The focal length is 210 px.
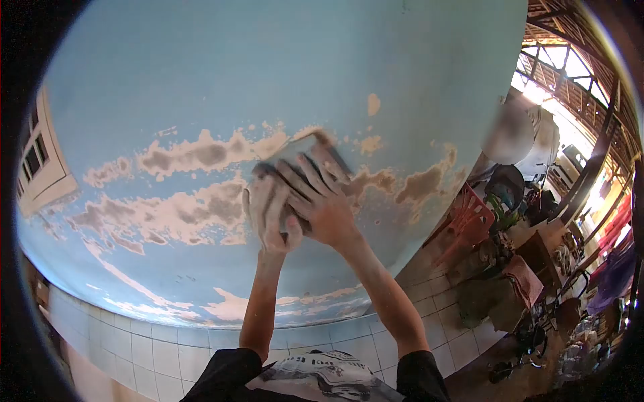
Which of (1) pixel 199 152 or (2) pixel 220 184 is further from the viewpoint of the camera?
(2) pixel 220 184

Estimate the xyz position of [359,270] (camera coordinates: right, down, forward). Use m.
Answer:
(0.044, 0.108, 0.331)

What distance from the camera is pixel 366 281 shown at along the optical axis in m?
0.333

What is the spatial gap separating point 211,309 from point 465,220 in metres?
1.793

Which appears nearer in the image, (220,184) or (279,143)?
(279,143)

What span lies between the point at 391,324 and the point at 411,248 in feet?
1.041

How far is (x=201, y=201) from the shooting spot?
0.982ft

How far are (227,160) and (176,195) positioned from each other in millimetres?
124

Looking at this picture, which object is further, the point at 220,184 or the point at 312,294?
the point at 312,294

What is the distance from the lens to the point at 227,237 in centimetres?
38.1

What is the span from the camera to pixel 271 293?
35.1 cm

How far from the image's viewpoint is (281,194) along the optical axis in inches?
10.07

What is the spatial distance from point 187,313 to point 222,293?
0.509m

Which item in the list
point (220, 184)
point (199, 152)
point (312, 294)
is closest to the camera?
point (199, 152)

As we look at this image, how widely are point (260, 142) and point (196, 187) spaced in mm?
136

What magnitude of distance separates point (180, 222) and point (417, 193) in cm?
48.4

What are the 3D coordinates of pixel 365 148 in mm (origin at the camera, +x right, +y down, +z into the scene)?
(47, -85, 295)

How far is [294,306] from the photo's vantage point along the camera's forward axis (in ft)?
2.669

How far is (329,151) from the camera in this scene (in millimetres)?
278

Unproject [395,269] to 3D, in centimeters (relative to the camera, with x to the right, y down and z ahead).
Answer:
(22.3, 22.9, 69.5)

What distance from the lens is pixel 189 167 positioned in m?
0.244

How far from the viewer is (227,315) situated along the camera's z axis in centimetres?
82.5

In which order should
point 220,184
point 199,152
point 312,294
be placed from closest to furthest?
point 199,152 → point 220,184 → point 312,294
